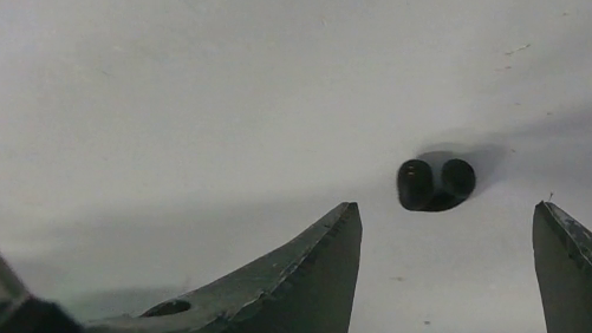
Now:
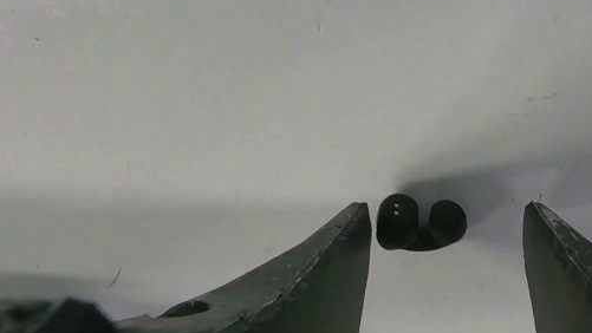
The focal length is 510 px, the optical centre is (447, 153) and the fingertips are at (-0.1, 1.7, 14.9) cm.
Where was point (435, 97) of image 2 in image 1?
[429, 66]
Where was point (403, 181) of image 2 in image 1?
[416, 148]
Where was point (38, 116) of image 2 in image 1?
[114, 141]
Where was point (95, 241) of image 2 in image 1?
[168, 249]
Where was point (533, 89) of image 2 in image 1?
[509, 45]
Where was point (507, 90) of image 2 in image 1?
[487, 49]
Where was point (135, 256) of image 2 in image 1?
[200, 260]
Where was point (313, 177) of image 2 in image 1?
[340, 157]
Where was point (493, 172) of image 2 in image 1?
[491, 129]
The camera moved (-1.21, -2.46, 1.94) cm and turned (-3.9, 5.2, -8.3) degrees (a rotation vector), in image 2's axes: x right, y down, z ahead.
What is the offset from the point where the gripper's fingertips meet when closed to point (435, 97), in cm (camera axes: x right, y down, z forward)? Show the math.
Same point in image 1: (429, 66)
Lens distortion: small
Corrected for the turn = (429, 66) rotated by (3.9, -5.2, 8.3) degrees = (398, 24)
Disparity in y = 24 - 97 = -73 px
Pixels from centre = 24 - 153 = -129 px
Depth = (focal length * move down - pixels from centre * move ahead) / disparity = (510 * (-2.46) - (-129) * 1.94) / (-73) = (-1254.6 - (-250.26)) / (-73) = -1004.34 / (-73) = 13.8 cm
Right of the camera = (x - centre x) * depth / focal length = (435 - 447) * 13.8 / 510 = -0.3 cm
Down from the camera = (y - centre y) * depth / focal length = (97 - 153) * 13.8 / 510 = -1.5 cm
Offset = (right, down, depth) - fingertips = (-0.3, -1.5, 13.8) - (-0.1, 1.7, 14.9) = (-0.2, -3.2, -1.1) cm
Between the fingers? no
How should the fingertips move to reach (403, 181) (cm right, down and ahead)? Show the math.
Same point in image 1: (416, 148)
Lens distortion: small
Corrected for the turn = (416, 148) rotated by (3.9, -5.2, 8.3) degrees = (373, 105)
Disparity in y = 105 - 181 = -76 px
Pixels from centre = 105 - 153 = -48 px
Depth = (focal length * move down - pixels from centre * move ahead) / disparity = (510 * (-2.46) - (-48) * 1.94) / (-76) = (-1254.6 - (-93.12)) / (-76) = -1161.48 / (-76) = 15.3 cm
Right of the camera = (x - centre x) * depth / focal length = (403 - 447) * 15.3 / 510 = -1.3 cm
Down from the camera = (y - centre y) * depth / focal length = (181 - 153) * 15.3 / 510 = 0.8 cm
Offset = (right, down, depth) - fingertips = (-1.3, 0.8, 15.3) - (-0.1, 1.7, 14.9) = (-1.2, -0.9, 0.4) cm
Between the fingers? maybe
